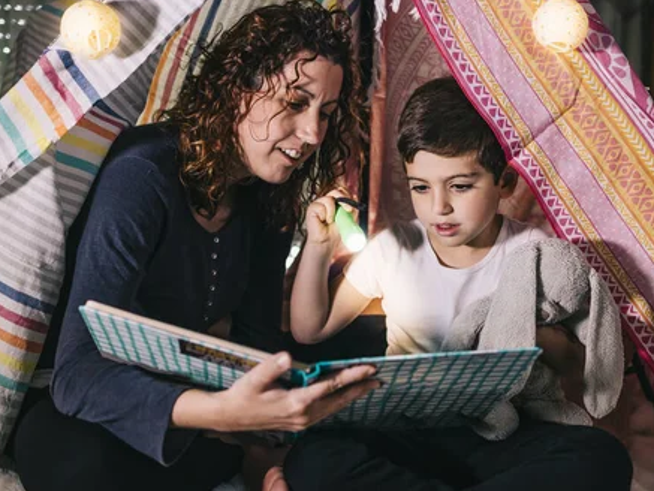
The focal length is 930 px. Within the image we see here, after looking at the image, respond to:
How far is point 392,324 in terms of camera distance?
4.49 ft

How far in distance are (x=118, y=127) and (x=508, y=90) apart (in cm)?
55

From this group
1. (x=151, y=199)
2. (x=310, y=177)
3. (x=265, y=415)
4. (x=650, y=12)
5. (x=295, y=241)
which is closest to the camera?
(x=265, y=415)

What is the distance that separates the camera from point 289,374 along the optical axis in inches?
36.3

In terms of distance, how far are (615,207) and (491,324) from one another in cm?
26

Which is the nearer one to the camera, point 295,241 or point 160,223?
point 160,223

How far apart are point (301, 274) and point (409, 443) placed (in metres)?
0.28

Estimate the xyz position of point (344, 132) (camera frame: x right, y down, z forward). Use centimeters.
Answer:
(3, -17, 137)

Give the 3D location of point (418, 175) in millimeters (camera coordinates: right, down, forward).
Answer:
(127, -97, 1285)

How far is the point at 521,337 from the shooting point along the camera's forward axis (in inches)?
46.8

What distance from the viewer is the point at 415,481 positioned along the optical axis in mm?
1143

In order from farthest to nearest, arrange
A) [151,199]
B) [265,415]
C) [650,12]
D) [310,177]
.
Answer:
[650,12]
[310,177]
[151,199]
[265,415]

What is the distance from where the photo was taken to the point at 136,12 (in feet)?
3.84

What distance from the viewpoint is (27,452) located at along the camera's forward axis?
1.13 meters

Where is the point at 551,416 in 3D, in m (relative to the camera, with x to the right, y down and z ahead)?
(0.30, 0.23, 1.24)

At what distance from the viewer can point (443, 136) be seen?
50.5 inches

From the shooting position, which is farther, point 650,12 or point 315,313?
point 650,12

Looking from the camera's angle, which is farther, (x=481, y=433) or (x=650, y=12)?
(x=650, y=12)

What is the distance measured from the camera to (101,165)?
1.27 metres

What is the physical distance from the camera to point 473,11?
4.31 ft

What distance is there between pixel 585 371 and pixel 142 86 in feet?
2.46

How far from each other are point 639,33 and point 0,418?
7.80 feet

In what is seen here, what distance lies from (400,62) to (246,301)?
576 mm
